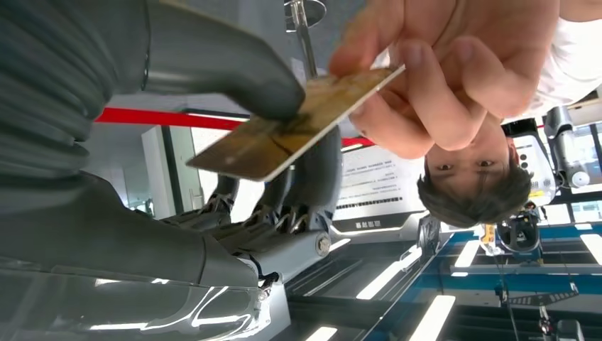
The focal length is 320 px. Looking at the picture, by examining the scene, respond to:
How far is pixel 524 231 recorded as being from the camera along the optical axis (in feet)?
5.824

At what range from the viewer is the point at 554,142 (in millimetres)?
1794

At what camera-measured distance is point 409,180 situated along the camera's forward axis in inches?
326.93

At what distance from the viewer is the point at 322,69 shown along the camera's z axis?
10.332 ft

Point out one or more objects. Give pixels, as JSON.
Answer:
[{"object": "card", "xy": [290, 135]}]
